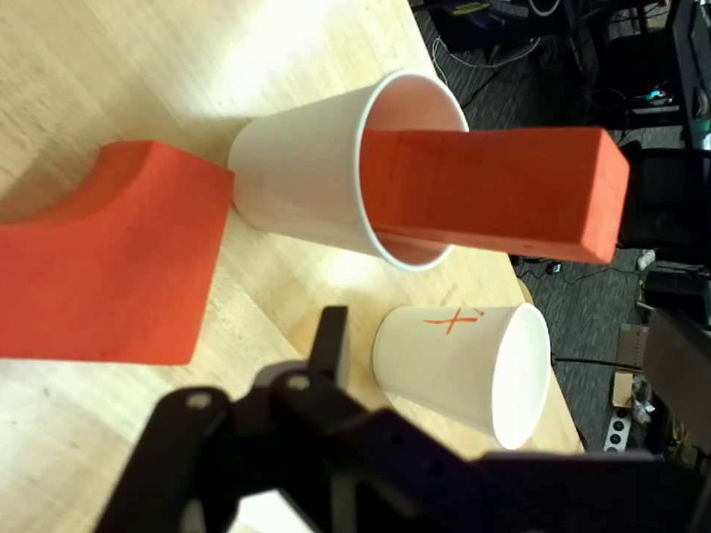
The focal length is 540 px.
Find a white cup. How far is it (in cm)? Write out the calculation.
Pixel: (296, 166)
Endpoints: (332, 246), (355, 90)
Size in the image = √((355 − 332)² + (246 − 90)²) = 158 px
Actual size ≈ 6.1 cm
Distance = focal length × actual size / size in the image = 540 × 6.1 / 158 = 20.8 cm
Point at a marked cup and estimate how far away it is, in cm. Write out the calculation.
Pixel: (441, 373)
Endpoints: (377, 381), (549, 375)
Size in the image = √((549 − 377)² + (381 − 375)²) = 172 px
Actual size ≈ 10.7 cm
Distance = focal length × actual size / size in the image = 540 × 10.7 / 172 = 33.6 cm
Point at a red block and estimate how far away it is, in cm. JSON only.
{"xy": [503, 188], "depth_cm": 17.9}
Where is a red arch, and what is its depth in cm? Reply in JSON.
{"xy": [95, 274], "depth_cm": 17.1}
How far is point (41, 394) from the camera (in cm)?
19.7
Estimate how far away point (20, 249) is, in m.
0.15
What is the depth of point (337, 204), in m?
0.20
